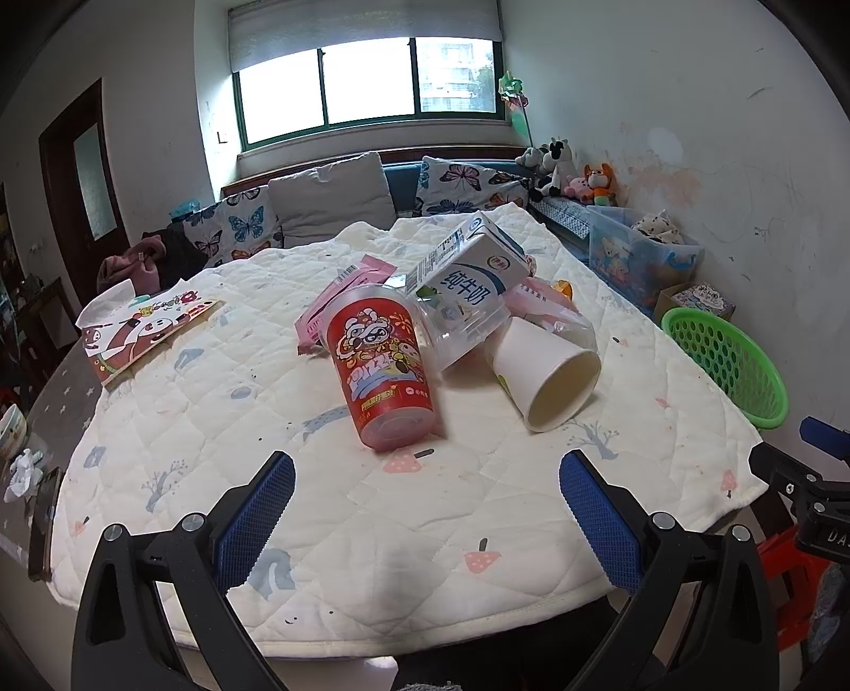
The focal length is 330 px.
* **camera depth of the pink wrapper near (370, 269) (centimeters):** 34.1
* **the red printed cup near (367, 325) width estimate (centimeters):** 6.3
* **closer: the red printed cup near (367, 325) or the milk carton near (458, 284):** red printed cup
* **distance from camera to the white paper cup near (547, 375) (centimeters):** 21.0
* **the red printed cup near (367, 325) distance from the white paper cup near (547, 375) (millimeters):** 136
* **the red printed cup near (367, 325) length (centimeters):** 13.4
